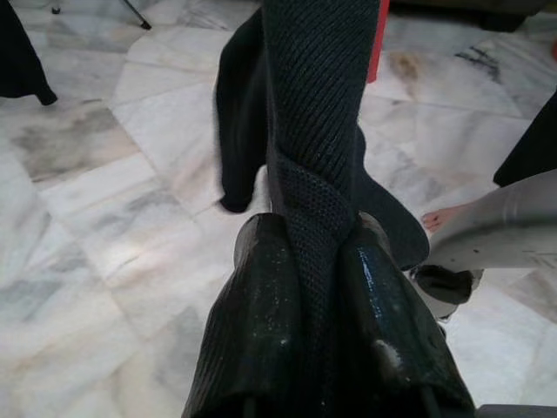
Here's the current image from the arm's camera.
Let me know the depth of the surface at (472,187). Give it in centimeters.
Roughly 104.0 centimeters.

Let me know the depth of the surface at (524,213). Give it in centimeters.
Roughly 35.7 centimeters.

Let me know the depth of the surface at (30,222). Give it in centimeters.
Roughly 95.1 centimeters.

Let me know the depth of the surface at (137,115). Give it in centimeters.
Roughly 114.0 centimeters.

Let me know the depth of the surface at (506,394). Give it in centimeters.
Roughly 76.2 centimeters.

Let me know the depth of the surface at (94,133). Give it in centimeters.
Roughly 110.1 centimeters.

